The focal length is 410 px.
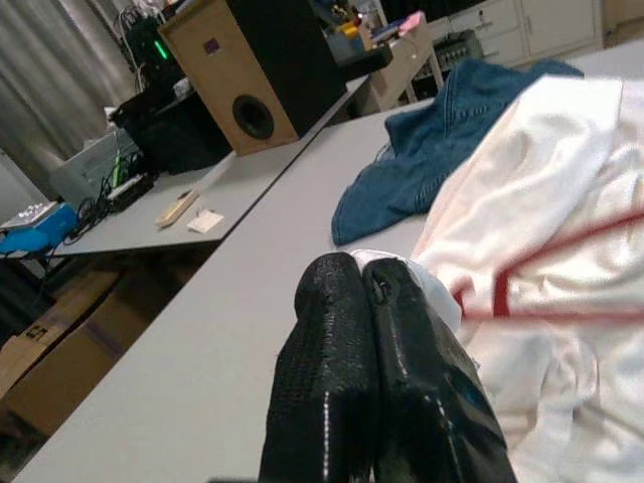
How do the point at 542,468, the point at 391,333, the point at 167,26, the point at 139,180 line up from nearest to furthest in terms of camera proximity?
the point at 391,333 → the point at 542,468 → the point at 167,26 → the point at 139,180

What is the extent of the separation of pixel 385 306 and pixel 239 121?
0.98 metres

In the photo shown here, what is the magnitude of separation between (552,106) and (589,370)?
18.4 centimetres

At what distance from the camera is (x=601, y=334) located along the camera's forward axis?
0.730ft

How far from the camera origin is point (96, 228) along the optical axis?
113.9 cm

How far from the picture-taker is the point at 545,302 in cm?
23.7

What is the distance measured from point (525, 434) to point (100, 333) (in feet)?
3.83

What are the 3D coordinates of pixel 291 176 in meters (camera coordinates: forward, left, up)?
(0.785, 0.062, 0.126)

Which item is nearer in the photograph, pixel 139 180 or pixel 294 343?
pixel 294 343

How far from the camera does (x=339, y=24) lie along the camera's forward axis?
1178mm

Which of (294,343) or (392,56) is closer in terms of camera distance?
(294,343)

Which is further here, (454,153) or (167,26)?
(167,26)

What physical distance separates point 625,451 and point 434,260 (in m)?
0.15

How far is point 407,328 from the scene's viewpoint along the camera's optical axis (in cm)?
6.6

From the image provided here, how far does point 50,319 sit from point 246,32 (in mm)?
1007

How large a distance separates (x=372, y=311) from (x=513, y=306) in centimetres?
20.4

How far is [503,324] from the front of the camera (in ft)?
0.76

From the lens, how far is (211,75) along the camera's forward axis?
927 mm

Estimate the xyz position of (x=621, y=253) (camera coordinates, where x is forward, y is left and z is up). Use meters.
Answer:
(0.222, -0.165, -0.006)

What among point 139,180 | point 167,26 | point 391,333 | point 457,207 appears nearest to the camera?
point 391,333

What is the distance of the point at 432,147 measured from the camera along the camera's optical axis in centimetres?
54.5

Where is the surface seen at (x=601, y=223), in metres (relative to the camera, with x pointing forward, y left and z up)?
(0.237, -0.164, 0.011)

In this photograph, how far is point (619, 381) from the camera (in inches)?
8.50
